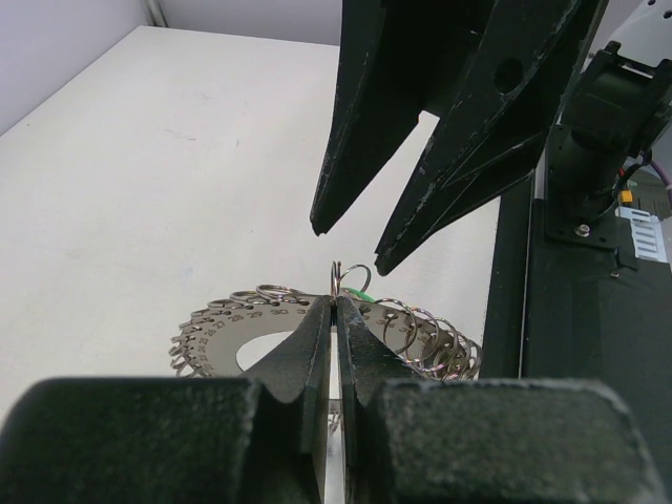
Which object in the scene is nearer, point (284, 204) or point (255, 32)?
point (284, 204)

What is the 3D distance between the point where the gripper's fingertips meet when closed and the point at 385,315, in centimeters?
2.6

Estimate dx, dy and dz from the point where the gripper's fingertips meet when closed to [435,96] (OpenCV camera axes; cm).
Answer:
(4.2, -8.5, 2.2)

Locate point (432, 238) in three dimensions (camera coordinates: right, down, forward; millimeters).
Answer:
(101, -21, 444)

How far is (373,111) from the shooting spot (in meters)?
0.151

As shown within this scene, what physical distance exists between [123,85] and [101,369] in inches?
19.47

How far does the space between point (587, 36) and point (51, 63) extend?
796 mm

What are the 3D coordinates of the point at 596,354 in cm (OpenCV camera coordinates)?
(22.4, 8.3, 35.2)

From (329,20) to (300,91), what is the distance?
0.194 metres

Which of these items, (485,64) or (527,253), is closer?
(485,64)

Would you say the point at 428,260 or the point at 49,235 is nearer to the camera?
the point at 428,260

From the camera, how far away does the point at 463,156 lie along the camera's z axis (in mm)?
128

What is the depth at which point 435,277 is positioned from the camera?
0.414m

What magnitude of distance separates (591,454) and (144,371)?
39.7 cm

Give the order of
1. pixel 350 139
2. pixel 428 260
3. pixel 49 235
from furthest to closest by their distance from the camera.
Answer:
1. pixel 49 235
2. pixel 428 260
3. pixel 350 139

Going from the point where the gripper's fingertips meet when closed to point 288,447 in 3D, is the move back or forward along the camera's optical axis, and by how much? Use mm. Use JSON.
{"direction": "back", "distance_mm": 99}

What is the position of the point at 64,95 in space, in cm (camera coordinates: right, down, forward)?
(-43.9, -26.2, 65.2)

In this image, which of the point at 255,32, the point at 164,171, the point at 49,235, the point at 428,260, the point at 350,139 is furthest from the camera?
the point at 255,32

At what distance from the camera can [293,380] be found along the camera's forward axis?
77 mm

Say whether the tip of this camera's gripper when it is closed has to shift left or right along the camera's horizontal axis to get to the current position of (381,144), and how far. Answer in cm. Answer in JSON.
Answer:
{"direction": "right", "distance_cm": 1.9}

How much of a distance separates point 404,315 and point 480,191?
0.058 m

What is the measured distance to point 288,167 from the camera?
52.1cm

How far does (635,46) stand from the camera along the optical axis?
1.141ft

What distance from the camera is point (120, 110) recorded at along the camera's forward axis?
0.615m

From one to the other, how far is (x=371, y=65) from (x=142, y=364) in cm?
33.9

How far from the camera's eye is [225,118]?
59.0 centimetres

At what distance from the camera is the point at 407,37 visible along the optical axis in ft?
0.463
